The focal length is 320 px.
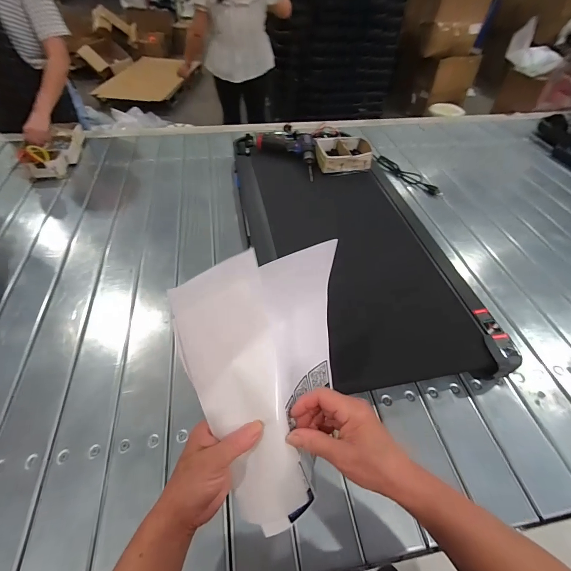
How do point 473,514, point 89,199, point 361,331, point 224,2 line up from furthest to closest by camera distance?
point 224,2 > point 89,199 > point 361,331 > point 473,514

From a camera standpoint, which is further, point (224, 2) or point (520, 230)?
point (224, 2)

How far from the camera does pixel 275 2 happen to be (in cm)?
190.9

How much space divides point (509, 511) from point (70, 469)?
2.462ft

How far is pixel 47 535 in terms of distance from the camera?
1.609ft

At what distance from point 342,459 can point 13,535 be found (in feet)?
1.815

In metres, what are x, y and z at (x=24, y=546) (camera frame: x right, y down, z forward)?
(-0.393, 0.393, 0.478)

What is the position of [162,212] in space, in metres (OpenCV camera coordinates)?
(-0.402, -0.238, 1.042)

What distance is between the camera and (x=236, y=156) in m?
1.195

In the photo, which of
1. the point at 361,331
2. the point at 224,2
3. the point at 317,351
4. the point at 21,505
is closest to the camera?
the point at 317,351

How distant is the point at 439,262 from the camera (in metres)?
0.831

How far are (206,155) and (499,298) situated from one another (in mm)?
1177

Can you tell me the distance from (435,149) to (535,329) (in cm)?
98.1

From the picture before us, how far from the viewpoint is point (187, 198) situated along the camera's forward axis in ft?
3.600

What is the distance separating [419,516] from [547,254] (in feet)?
3.489

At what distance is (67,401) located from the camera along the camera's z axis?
624 millimetres

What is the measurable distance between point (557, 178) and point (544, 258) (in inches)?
28.08

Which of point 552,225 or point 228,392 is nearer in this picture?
point 228,392

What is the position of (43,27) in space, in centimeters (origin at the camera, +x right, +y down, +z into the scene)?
(-89.7, -95.7, 118.0)

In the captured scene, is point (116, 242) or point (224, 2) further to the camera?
point (224, 2)

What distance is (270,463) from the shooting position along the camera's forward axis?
0.306 meters

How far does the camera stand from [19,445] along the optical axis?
0.568 meters

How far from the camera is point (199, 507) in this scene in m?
0.276
